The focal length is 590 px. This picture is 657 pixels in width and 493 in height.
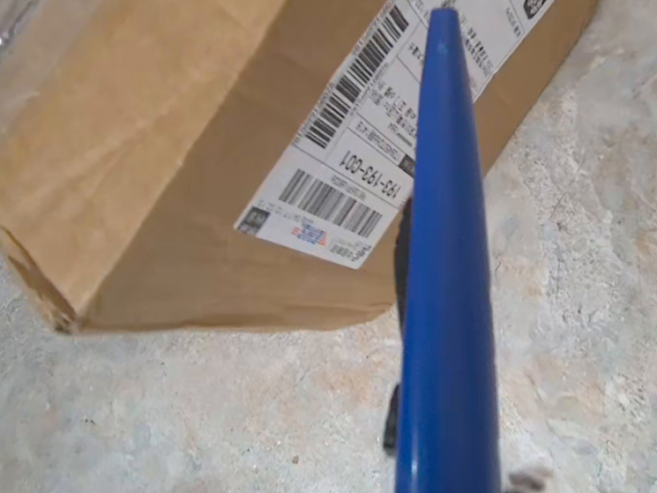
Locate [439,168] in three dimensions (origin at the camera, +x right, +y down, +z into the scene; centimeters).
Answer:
(1.8, -1.2, 9.3)

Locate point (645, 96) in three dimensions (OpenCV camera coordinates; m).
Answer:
(0.133, -0.058, 0.226)

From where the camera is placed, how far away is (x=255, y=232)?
0.18 metres

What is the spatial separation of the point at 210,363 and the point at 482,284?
0.897 ft

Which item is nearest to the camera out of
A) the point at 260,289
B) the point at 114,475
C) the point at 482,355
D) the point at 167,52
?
the point at 482,355

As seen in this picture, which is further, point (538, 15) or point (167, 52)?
point (538, 15)

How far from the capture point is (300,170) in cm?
17.1

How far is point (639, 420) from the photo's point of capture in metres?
0.22

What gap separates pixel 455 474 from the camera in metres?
0.08

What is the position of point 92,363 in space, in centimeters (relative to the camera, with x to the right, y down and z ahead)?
(-13.4, 6.3, 39.3)

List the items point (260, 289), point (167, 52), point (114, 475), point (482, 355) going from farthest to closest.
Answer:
point (114, 475)
point (260, 289)
point (167, 52)
point (482, 355)

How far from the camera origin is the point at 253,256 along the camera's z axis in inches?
7.21

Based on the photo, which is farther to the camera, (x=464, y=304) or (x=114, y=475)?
(x=114, y=475)

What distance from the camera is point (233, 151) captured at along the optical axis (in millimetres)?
151

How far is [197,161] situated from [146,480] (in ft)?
0.84

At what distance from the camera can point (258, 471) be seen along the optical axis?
1.034 feet

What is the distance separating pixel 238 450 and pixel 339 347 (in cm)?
7.5

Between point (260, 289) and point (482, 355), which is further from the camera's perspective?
point (260, 289)

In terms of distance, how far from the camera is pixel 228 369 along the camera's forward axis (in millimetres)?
334

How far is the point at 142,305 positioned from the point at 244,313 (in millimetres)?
40

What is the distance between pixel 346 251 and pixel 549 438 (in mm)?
112

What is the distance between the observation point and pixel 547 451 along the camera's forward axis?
0.24 meters

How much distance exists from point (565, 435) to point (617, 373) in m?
0.03
